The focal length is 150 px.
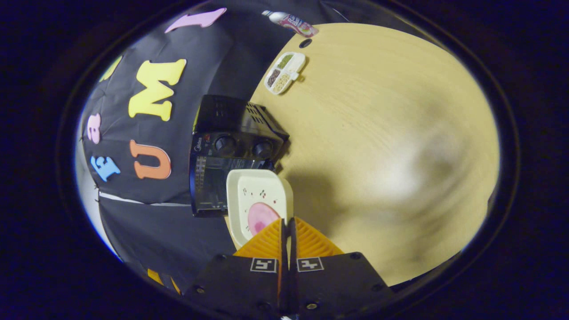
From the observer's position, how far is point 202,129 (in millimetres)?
192

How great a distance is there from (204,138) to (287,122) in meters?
0.194

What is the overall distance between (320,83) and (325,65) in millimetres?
58

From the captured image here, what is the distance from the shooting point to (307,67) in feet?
0.892

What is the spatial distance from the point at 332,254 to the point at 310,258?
20mm

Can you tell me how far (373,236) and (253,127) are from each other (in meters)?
0.294

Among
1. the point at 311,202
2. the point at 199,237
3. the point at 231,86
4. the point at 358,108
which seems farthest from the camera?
the point at 199,237

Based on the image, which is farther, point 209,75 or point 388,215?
point 209,75

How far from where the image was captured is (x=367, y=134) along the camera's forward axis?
176 millimetres

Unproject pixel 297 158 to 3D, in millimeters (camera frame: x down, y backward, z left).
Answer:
(-9, -294, -26)

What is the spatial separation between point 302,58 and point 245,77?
361 millimetres

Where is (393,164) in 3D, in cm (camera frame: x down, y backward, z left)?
(0.3, -14.4, -13.9)

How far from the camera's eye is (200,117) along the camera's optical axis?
21.0 centimetres

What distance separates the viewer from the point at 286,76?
0.312 metres

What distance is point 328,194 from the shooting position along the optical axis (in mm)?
226

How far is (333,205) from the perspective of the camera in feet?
0.711

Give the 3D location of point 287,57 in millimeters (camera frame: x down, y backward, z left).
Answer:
(-356, -312, -8)

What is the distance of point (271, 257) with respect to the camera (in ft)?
0.246

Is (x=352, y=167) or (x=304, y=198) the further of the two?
(x=304, y=198)

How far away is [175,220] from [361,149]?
1.010 meters

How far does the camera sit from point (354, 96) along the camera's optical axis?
18.9 cm

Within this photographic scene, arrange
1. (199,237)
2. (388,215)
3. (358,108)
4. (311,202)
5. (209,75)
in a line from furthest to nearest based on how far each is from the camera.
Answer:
(199,237)
(209,75)
(311,202)
(358,108)
(388,215)
